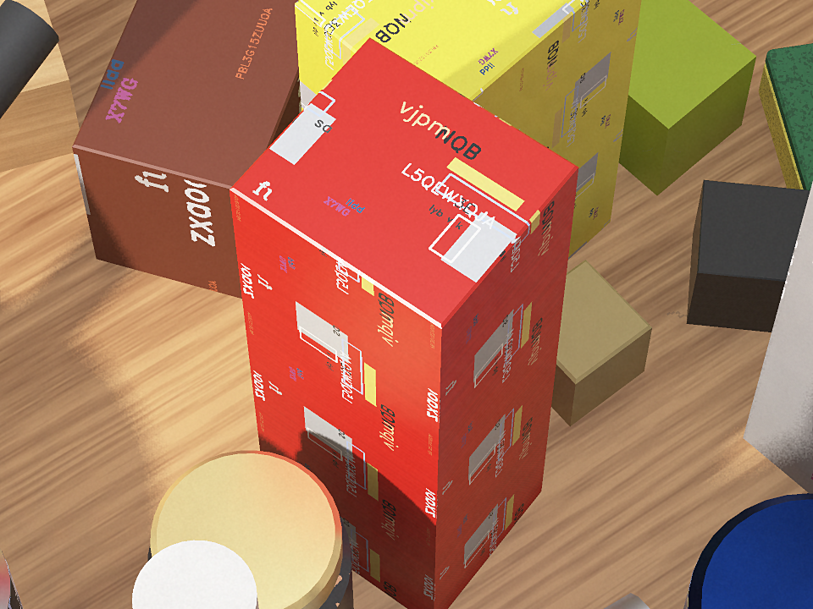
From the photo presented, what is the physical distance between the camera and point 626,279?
35.74 inches

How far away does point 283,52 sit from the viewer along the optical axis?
0.862m

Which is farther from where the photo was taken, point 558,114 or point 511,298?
point 558,114

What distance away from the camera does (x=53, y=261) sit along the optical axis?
2.990ft

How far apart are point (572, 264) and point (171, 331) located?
0.484ft

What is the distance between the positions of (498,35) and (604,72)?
6.8 cm

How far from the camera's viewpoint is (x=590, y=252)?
2.996 feet

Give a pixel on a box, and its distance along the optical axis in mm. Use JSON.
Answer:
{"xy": [406, 315], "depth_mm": 664}

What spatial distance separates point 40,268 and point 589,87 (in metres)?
0.223

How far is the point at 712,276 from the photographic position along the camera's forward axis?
0.867 meters

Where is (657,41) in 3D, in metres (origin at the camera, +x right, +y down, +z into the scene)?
(0.091, -0.095, 0.903)

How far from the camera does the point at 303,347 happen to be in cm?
72.8

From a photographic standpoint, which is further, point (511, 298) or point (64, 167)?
point (64, 167)

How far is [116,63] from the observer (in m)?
0.860

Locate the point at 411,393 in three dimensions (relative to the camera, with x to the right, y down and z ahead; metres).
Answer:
(0.001, 0.025, 0.702)

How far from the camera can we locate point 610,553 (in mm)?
856

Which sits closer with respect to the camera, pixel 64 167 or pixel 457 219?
pixel 457 219

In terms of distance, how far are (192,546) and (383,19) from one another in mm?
217
